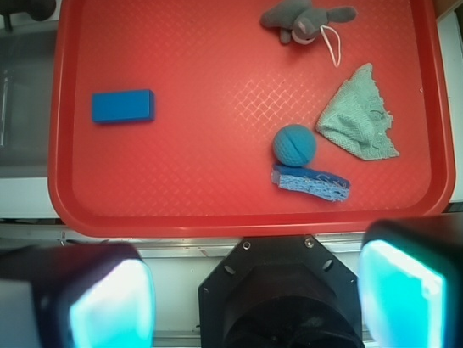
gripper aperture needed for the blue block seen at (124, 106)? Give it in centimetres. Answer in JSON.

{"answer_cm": 3.1}

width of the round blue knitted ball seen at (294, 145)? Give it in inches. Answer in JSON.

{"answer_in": 1.5}

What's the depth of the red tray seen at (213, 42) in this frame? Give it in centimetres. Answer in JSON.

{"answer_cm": 29.2}

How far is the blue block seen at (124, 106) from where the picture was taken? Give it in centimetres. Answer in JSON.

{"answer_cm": 27.2}

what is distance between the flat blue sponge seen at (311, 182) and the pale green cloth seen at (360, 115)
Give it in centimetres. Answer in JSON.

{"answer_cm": 8.3}

